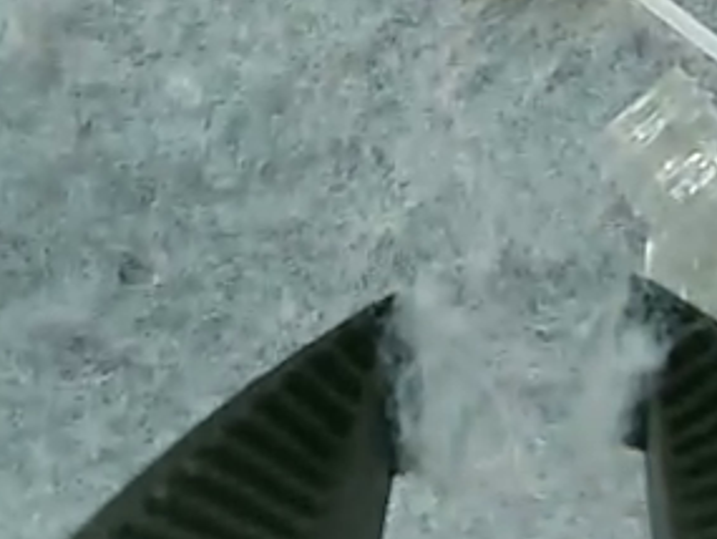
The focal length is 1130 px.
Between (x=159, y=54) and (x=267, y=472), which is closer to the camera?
(x=267, y=472)

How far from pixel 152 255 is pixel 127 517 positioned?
0.300 feet

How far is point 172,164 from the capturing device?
18.6 centimetres

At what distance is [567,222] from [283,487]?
0.085 meters

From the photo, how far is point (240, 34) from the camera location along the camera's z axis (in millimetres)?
182

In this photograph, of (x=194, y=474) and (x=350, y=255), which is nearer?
(x=194, y=474)

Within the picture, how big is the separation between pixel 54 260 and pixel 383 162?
5.6cm

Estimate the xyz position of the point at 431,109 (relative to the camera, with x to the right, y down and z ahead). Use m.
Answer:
(0.011, -0.025, 0.178)

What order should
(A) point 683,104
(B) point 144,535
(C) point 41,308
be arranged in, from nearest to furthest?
(B) point 144,535 → (A) point 683,104 → (C) point 41,308

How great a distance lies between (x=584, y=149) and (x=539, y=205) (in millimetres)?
11

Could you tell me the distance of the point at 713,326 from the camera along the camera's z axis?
0.125 meters

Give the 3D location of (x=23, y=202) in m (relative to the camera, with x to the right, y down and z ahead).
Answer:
(-0.054, -0.011, 0.191)

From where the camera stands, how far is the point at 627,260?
0.175 meters

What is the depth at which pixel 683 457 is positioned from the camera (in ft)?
0.345

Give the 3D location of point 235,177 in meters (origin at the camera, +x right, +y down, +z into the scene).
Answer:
(-0.020, -0.015, 0.185)

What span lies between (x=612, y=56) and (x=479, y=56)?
21 mm

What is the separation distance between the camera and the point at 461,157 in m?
0.178

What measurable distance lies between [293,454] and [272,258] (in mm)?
78

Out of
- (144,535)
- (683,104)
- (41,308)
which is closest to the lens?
(144,535)

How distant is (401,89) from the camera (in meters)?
0.179

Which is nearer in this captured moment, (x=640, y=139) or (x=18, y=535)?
(x=640, y=139)

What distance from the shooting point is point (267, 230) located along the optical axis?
0.185 meters

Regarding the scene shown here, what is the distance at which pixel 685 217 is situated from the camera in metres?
0.173
